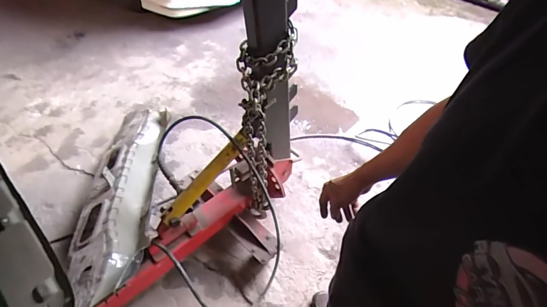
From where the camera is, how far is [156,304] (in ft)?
4.230

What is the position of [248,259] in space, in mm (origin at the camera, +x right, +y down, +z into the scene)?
(-102, 435, 1412)

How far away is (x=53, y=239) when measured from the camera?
4.891ft

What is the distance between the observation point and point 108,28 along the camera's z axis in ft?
8.123

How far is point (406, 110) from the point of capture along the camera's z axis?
2079mm

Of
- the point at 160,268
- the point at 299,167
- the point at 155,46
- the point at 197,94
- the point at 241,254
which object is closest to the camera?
the point at 160,268

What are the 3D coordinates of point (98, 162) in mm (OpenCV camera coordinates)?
(-899, 47, 1774)

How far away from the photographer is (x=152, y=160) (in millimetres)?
1609

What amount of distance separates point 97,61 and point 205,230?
1703mm

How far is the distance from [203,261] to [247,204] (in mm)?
291

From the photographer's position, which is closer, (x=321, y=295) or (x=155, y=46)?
(x=321, y=295)

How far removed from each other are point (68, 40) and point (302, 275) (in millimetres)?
2297

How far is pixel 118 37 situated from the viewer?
2.470m

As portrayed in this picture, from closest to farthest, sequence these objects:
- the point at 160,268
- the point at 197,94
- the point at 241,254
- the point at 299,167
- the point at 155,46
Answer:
the point at 160,268 < the point at 241,254 < the point at 299,167 < the point at 197,94 < the point at 155,46

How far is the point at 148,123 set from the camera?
181.5 centimetres

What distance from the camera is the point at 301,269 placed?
1405mm

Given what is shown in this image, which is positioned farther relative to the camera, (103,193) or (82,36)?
(82,36)

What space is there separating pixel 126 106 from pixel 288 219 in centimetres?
120.9

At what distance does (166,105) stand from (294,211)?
98.0cm

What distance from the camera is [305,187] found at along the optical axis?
1689 mm

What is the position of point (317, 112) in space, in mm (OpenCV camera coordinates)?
(260, -244, 2058)

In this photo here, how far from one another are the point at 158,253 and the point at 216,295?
29.0cm

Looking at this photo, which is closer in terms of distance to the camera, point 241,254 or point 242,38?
point 241,254
